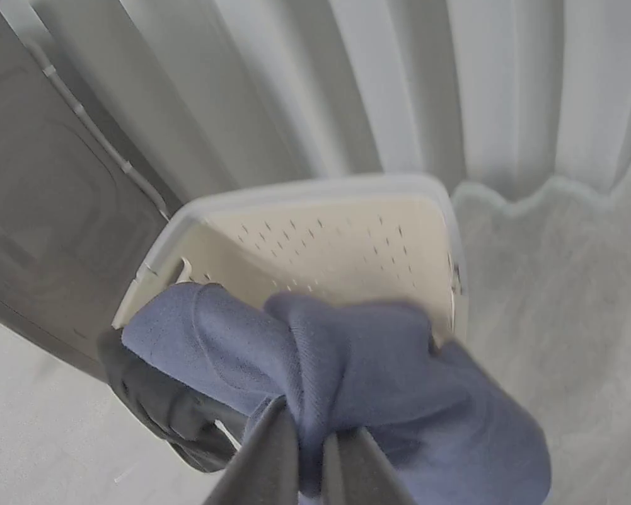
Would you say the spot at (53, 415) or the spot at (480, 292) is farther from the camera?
the spot at (53, 415)
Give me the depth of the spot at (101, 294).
around 572 mm
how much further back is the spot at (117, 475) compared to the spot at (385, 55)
around 132 mm
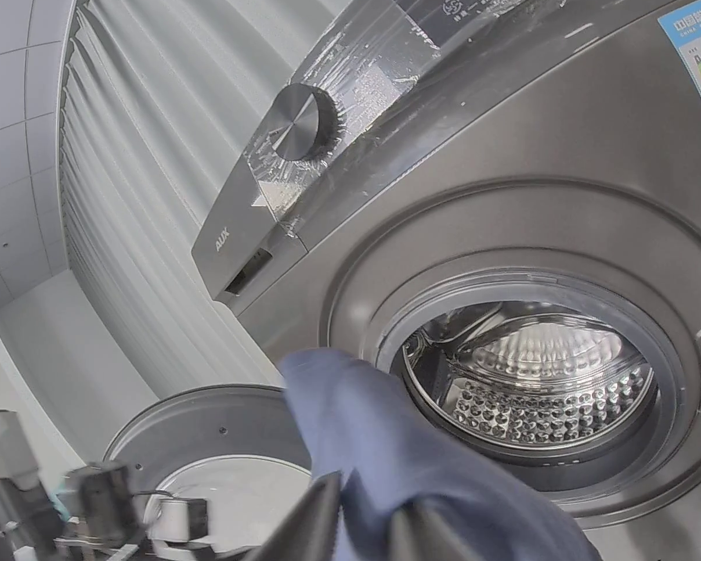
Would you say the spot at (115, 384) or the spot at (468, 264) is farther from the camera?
the spot at (115, 384)
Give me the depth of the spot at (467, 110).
around 166 mm
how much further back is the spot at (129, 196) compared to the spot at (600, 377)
around 1018 mm
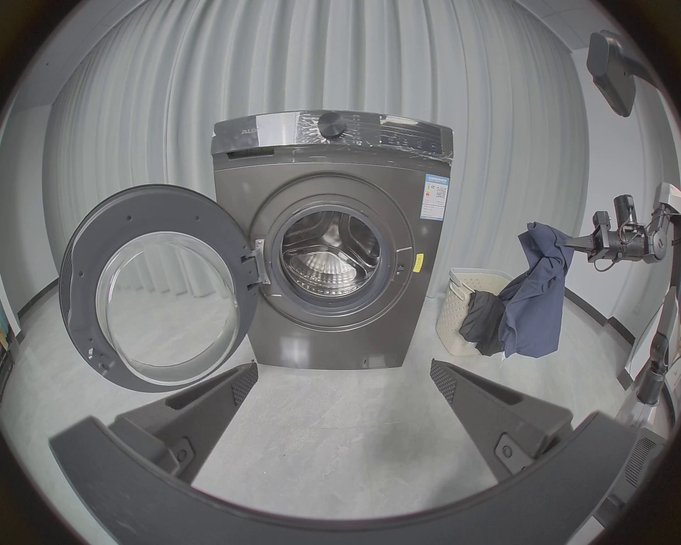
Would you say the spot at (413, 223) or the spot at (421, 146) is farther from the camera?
the spot at (413, 223)
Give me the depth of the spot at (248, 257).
around 435 mm
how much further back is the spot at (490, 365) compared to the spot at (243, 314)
around 223 mm
